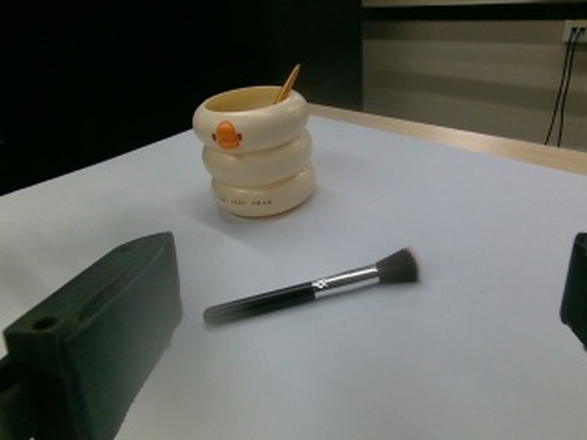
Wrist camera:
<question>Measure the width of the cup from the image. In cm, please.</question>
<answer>About 9.6 centimeters.</answer>
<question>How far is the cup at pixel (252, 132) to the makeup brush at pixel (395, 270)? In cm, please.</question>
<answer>About 15.6 centimeters.</answer>
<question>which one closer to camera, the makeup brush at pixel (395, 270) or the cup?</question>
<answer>The makeup brush.</answer>
